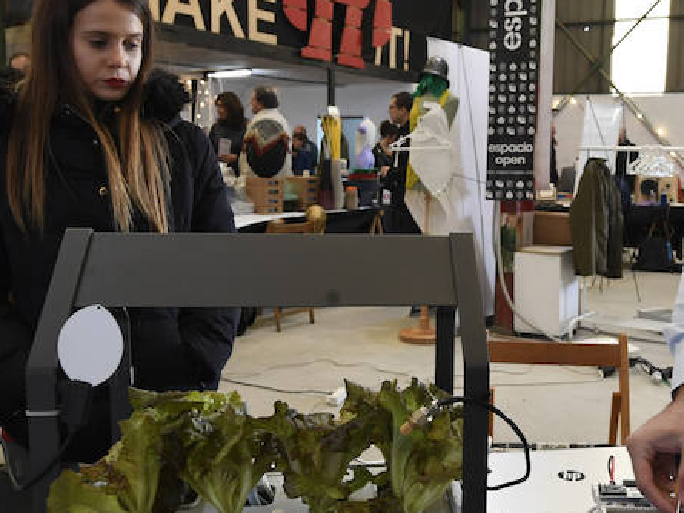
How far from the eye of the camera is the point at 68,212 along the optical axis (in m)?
1.47

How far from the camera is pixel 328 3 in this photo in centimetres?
850

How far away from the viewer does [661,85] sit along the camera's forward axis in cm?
1240

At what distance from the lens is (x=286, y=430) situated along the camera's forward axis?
77cm

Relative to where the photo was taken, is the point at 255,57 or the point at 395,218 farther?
the point at 255,57

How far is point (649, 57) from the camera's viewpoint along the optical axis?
12.5 m

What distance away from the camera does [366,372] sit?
4.46m

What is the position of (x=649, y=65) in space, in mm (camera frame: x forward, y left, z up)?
(12498, -5229, 3262)

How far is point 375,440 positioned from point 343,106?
43.0 feet

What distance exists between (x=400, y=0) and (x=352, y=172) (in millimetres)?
3458

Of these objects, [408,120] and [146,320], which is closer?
[146,320]

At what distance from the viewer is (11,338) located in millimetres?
1456

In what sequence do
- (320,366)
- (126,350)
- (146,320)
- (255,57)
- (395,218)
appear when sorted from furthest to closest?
(255,57)
(395,218)
(320,366)
(146,320)
(126,350)

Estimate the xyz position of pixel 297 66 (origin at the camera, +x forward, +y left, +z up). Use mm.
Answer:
(9717, 523, 2364)

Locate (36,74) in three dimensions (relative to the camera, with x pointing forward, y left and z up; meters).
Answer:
(1.52, 0.56, 0.34)

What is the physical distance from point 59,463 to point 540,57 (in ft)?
14.9

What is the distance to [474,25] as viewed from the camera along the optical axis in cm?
1397

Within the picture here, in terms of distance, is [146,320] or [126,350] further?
[146,320]

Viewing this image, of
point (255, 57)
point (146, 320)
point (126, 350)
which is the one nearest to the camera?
point (126, 350)

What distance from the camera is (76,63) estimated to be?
1.54 metres

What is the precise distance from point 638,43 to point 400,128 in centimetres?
848

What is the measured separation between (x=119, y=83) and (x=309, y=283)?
0.94 meters

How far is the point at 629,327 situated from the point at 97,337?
519 centimetres
